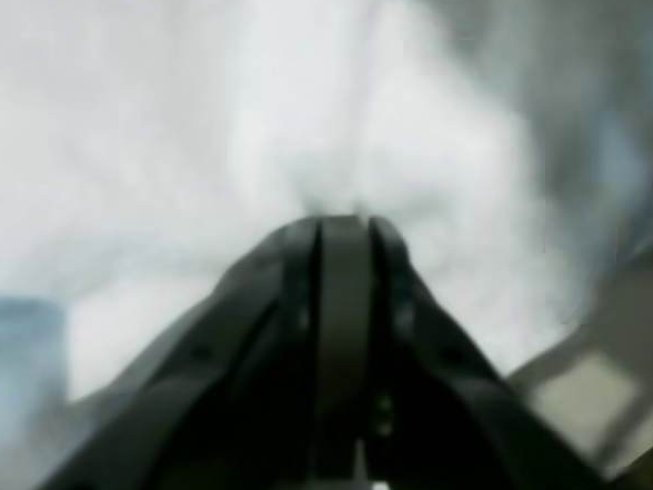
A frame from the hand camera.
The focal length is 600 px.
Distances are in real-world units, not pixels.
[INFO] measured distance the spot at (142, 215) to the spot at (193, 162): 13 millimeters
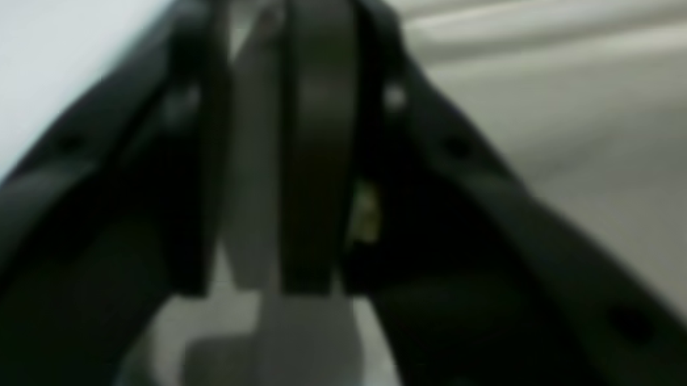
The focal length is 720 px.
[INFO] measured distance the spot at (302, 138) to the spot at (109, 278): 30 millimeters
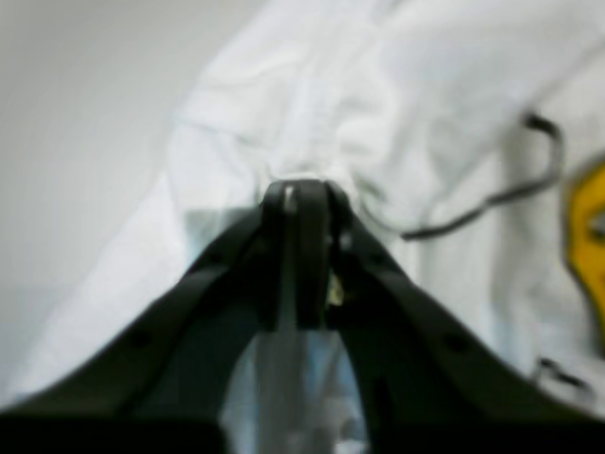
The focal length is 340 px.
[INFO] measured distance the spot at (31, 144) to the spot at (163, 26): 66 millimeters
